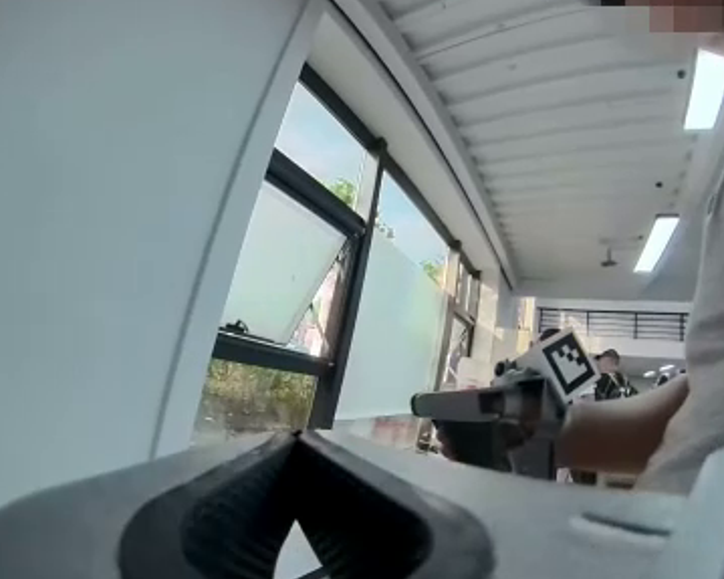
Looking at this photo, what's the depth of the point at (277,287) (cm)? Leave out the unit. 141.1
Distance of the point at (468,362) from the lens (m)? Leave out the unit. 2.408
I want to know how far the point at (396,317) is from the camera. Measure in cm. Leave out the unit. 223.5
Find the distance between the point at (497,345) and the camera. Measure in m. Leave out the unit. 3.533
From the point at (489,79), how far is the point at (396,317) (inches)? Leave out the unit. 66.7
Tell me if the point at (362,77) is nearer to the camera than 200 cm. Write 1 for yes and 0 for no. 1
